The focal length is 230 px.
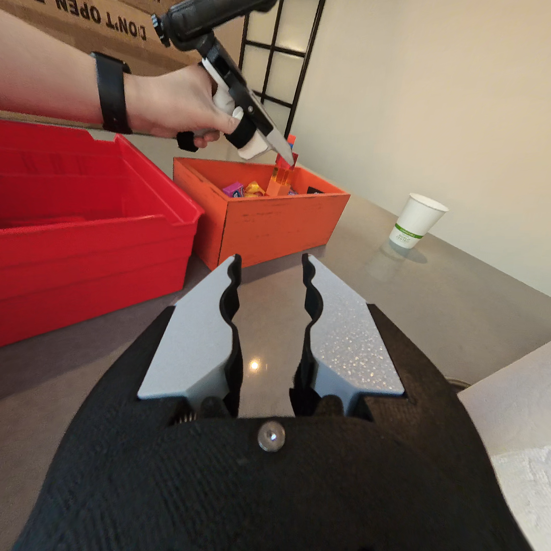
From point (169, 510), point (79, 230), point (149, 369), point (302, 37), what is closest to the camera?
point (169, 510)

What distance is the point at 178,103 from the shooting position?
24.6 centimetres

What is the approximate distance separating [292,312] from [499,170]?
6.801ft

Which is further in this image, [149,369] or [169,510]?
[149,369]

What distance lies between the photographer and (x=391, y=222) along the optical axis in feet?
2.263

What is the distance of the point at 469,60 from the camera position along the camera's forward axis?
1.500 m

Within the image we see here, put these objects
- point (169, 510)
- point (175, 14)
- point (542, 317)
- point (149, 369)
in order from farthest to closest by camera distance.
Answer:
point (542, 317) > point (175, 14) > point (149, 369) > point (169, 510)

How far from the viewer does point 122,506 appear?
4.1 cm

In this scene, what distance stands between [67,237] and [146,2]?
72.4 cm

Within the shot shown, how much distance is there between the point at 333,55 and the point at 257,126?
8.262 ft

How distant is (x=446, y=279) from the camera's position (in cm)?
49.0

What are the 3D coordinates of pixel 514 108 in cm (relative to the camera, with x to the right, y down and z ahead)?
(147.5, -102.6, 142.3)

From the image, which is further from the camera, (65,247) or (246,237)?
(246,237)

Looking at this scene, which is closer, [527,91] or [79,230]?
[79,230]

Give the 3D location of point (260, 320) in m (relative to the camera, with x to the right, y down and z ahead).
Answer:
(-0.017, 0.051, 0.261)

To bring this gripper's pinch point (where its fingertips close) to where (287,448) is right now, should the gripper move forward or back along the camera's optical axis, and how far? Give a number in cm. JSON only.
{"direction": "back", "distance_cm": 10.5}

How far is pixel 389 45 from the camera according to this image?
1.746m

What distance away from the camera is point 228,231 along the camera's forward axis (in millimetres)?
262

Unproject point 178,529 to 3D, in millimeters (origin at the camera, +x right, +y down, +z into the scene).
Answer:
(-16, 42, 39)

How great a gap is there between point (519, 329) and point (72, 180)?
730 millimetres

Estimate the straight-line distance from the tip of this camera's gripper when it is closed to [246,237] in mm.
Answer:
143

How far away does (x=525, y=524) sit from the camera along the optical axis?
0.119 metres

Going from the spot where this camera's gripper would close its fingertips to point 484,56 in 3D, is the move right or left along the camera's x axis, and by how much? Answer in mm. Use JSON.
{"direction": "right", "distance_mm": 1311}

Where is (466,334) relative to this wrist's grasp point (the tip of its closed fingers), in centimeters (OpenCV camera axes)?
(29.3, 10.3, 20.0)

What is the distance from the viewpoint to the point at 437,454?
0.166ft

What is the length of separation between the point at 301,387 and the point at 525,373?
0.171m

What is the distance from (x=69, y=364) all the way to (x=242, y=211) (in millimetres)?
200
